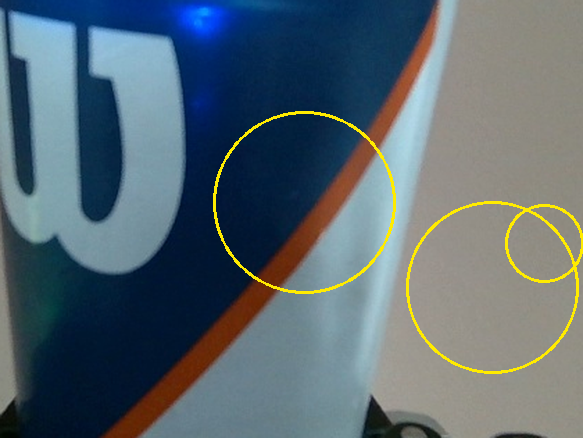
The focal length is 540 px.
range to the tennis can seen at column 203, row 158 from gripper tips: 109 mm.
